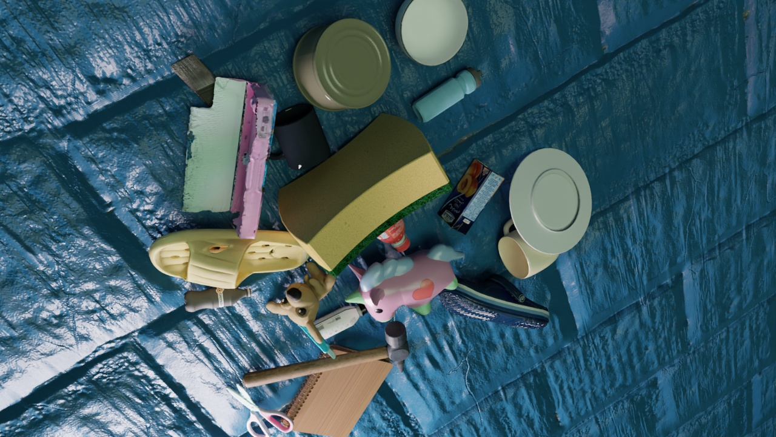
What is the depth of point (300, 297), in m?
0.940
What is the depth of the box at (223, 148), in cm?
81.9
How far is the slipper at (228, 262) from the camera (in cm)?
90.3
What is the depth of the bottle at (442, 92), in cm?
93.9
